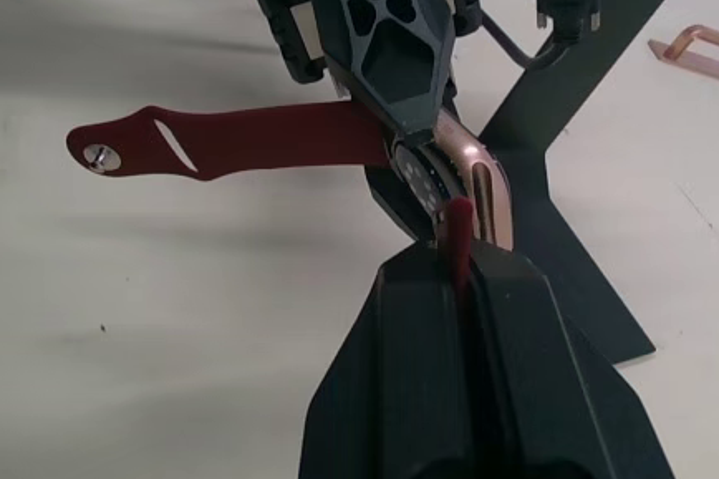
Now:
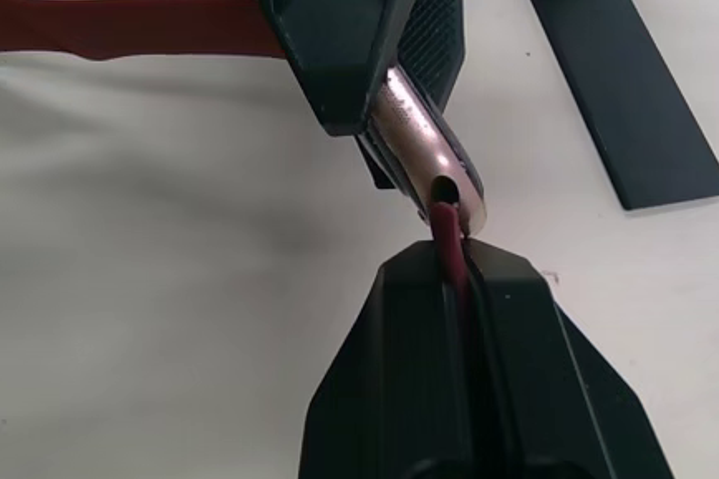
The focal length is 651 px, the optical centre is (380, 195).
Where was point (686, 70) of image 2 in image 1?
[606, 254]
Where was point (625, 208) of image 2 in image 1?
hidden
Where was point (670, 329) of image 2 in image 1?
hidden
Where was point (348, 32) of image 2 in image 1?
moved
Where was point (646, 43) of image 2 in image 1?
[570, 239]
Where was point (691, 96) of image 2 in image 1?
[613, 275]
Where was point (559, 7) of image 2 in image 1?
hidden
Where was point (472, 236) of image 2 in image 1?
on the gripper
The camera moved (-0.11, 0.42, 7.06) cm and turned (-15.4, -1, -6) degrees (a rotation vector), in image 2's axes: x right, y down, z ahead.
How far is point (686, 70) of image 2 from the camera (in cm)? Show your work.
Same point in image 1: (606, 254)
Lens distortion: small
Corrected for the turn = (606, 254) rotated by (15.4, 1, 6) degrees = (622, 102)
Shift in x = 622 − 686 = -64 px
Pixels from centre = 622 − 380 = 242 px
Depth = (focal length × move right − pixels from centre × move ahead) / shift = (651 × (-0.11) − 242 × 7.06) / (-64) = (-71.61 − 1708.52) / (-64) = -1780.13 / (-64) = 27.8 cm
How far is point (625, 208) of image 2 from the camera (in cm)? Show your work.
Same point in image 1: hidden, so can't triangulate
Depth ≈ 21.6 cm
